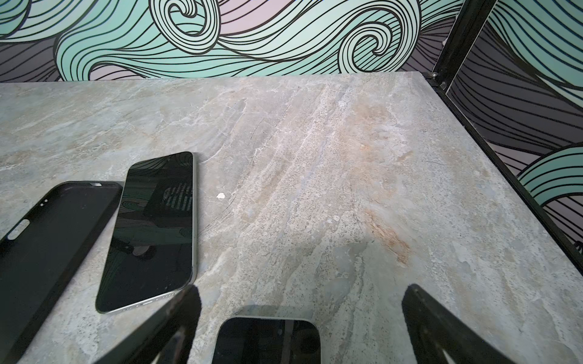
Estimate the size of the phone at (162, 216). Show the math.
Physical size ~ 14.6 cm
Endpoints: (141, 304), (179, 153)
Size in the image = sqrt((179 - 141)**2 + (304 - 153)**2) = 156 px
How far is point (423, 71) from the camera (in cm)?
42.0
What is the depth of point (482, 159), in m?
0.246
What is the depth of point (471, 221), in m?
0.197
